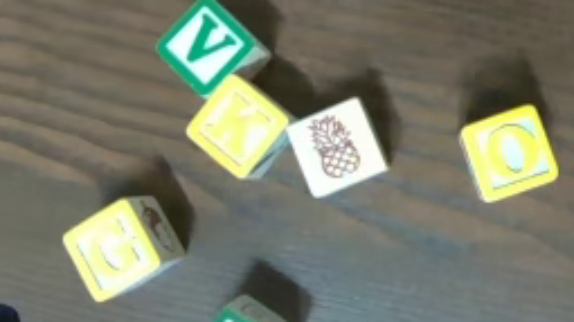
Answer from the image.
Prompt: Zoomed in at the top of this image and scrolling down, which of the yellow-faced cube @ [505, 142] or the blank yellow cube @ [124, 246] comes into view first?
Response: the yellow-faced cube

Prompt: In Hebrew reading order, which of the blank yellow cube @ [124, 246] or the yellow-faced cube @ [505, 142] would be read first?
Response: the yellow-faced cube

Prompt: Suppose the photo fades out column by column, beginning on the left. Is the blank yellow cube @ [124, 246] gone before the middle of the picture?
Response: yes

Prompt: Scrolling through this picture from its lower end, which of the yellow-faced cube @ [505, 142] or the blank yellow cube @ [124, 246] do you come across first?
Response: the blank yellow cube

